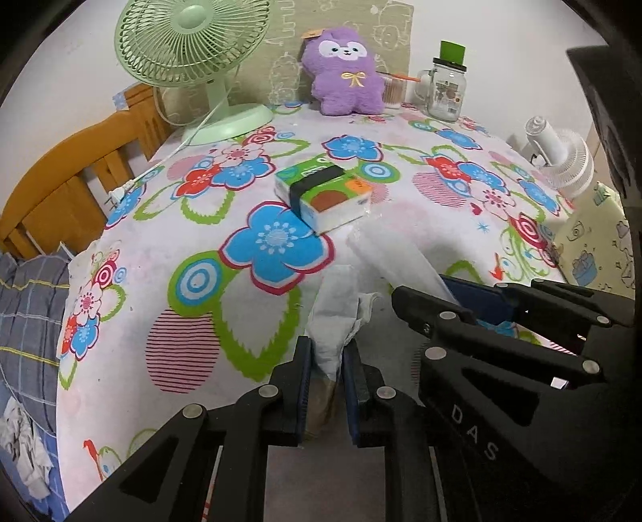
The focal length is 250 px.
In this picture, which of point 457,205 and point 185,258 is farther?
point 457,205

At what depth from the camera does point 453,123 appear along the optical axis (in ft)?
1.27

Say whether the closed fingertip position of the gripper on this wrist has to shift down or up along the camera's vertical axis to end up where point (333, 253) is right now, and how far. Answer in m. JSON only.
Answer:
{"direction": "up", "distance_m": 0.053}

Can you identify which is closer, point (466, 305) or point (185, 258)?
point (466, 305)

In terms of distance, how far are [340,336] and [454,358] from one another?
5.9cm

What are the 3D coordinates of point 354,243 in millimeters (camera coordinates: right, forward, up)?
(22, 174, 26)

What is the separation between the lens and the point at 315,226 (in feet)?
0.58

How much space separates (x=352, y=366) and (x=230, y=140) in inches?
14.12

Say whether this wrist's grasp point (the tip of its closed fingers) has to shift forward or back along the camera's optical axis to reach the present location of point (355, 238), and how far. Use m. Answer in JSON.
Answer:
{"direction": "forward", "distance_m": 0.045}

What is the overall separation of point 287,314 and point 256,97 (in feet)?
1.66

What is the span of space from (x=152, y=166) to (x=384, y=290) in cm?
38.2

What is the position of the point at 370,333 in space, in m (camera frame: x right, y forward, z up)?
(0.026, 0.136, -0.030)

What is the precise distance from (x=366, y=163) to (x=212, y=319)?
222 millimetres

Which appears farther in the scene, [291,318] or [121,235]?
[121,235]

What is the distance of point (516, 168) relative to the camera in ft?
0.94

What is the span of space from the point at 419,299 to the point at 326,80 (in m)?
0.41

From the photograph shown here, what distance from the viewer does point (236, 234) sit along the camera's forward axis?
0.18 metres

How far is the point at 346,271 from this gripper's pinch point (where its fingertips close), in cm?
4.2

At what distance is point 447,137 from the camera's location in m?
0.32

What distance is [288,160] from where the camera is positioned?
0.26 m

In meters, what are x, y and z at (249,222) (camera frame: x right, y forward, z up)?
(-0.060, 0.192, 0.047)

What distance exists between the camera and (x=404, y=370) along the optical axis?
123 millimetres

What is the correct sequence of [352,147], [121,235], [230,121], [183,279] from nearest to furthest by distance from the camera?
1. [183,279]
2. [121,235]
3. [352,147]
4. [230,121]

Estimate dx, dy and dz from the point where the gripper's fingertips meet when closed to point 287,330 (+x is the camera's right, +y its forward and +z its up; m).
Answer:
(-0.020, 0.008, 0.006)

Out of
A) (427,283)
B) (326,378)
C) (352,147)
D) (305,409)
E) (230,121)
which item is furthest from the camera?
(230,121)

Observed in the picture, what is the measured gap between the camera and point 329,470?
0.09 meters

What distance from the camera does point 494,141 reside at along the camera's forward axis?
353mm
